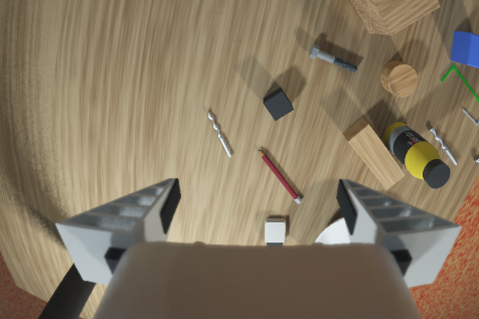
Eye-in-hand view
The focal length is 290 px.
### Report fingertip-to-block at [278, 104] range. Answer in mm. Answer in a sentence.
The distance from the fingertips to the block at [278, 104] is 209mm.

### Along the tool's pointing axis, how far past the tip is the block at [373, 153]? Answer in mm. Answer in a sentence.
The approach-axis offset between the TCP and the block at [373, 153] is 201mm.

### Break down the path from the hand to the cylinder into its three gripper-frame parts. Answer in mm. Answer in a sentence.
The TCP reaches the cylinder after a tool-frame translation of 171mm right, 19mm up and 205mm forward.

